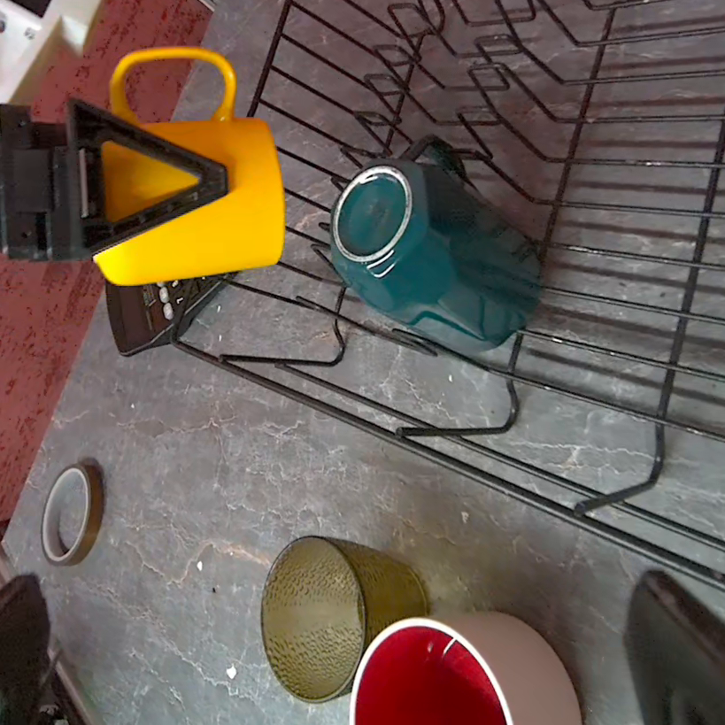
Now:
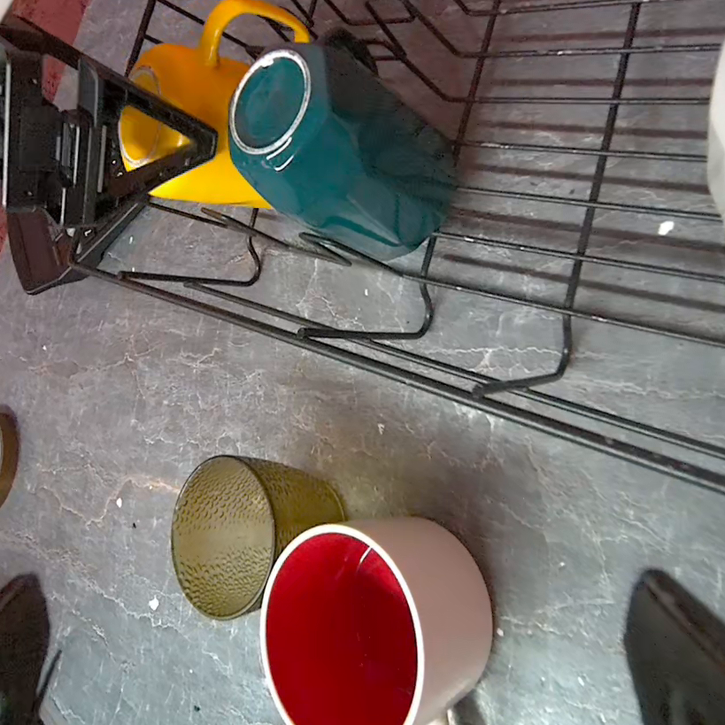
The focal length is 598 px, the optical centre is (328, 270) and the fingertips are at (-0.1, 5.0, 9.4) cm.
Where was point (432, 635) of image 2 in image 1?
out of view
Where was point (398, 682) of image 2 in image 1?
out of view
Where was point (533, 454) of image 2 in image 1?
[624, 560]
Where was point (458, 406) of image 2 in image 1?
[549, 513]
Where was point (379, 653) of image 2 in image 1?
out of view
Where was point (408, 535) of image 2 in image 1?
[498, 634]
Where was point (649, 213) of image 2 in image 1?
out of view
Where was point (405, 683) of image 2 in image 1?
out of view
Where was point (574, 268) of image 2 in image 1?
[667, 376]
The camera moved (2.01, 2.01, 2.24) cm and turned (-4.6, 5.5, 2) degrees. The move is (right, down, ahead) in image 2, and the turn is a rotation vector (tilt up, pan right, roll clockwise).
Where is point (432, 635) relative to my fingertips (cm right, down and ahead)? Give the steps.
Same point in image 1: out of view, so can't triangulate
Depth by eye ≈ 24.1 cm
Right of the camera ≈ 4.2 cm
Down from the camera ≈ 13.8 cm
Offset = (right, down, depth) - fingertips = (4.2, 13.8, 24.1) - (-0.1, 5.0, 9.4) = (4.3, 8.8, 14.7) cm
Would the fingertips close on that exact spot? no
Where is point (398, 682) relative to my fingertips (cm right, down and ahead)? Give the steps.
Same point in image 1: out of view, so can't triangulate
Depth by eye ≈ 30.4 cm
Right of the camera ≈ 3.6 cm
Down from the camera ≈ 19.6 cm
Offset = (right, down, depth) - fingertips = (3.6, 19.6, 30.4) - (-0.1, 5.0, 9.4) = (3.7, 14.6, 21.0) cm
Would the fingertips close on that exact spot? no
